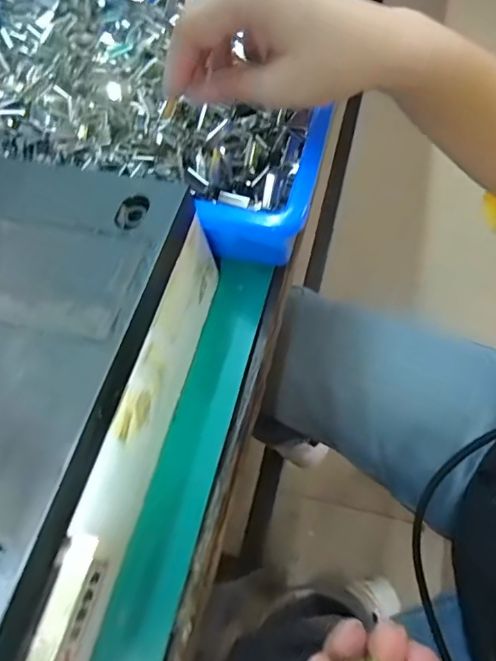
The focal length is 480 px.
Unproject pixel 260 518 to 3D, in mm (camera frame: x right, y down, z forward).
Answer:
(28, 309, 862)

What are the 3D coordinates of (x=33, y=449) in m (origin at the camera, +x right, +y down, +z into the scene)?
(-0.074, 0.040, 0.187)

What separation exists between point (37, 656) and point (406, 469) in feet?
1.052

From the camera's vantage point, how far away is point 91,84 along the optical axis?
347mm

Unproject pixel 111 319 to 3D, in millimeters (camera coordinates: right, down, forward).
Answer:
(-54, -6, 203)

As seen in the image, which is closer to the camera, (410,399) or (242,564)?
(410,399)

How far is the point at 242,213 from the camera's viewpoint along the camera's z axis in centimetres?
25.5

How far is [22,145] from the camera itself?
0.319 metres

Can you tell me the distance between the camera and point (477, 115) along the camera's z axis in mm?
242

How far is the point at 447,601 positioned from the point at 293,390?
0.720 ft

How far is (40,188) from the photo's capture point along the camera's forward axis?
9.26 inches

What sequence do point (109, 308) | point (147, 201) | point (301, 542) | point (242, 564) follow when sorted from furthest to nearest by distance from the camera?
point (301, 542) > point (242, 564) > point (147, 201) > point (109, 308)

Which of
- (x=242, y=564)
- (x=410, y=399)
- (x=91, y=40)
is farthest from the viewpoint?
(x=242, y=564)

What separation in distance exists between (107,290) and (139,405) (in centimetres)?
5.7

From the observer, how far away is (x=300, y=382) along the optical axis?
0.468m

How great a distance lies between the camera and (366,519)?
92.1 cm

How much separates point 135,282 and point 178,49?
124mm

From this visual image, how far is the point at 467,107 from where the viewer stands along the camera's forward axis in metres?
0.239

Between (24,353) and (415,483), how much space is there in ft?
1.173

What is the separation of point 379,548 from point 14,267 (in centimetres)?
86.4

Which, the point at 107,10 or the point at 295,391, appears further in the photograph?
the point at 295,391

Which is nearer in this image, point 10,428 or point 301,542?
point 10,428

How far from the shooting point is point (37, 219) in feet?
0.753
